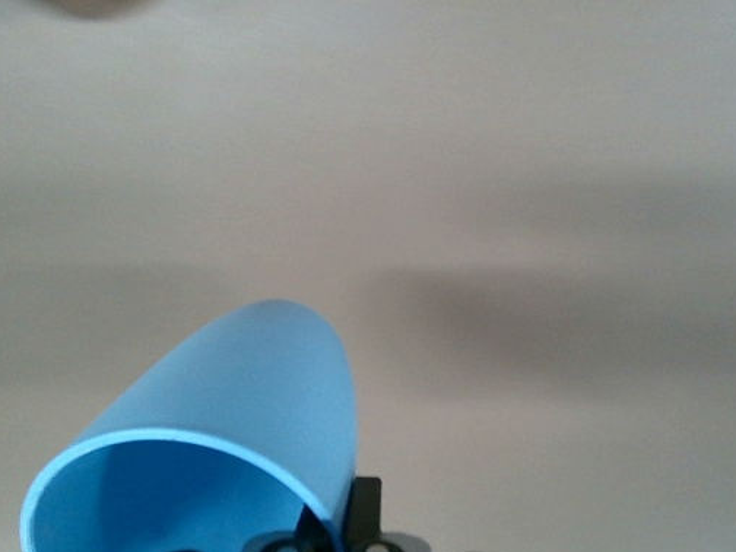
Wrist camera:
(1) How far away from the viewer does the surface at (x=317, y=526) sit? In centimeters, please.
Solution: Close to 12.8 cm.
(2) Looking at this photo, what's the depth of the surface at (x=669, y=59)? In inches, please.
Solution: Somewhere near 12.5 in.
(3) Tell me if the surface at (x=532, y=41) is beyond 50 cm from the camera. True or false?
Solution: False
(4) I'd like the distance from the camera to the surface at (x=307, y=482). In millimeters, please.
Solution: I'd estimate 123 mm.
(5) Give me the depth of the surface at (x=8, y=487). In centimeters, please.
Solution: I'd estimate 47.2 cm.
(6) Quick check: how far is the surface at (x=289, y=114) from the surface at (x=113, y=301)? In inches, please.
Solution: I'd say 7.3 in.
